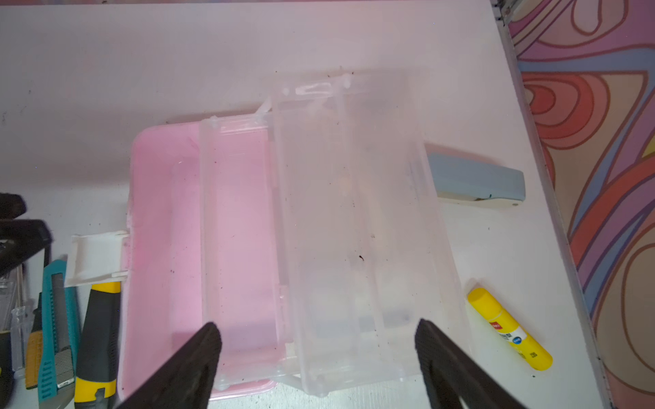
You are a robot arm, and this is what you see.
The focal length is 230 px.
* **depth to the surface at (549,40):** 0.39 metres
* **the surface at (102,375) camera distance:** 0.26 metres
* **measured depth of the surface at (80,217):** 0.32 metres
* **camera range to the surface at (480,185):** 0.28 metres
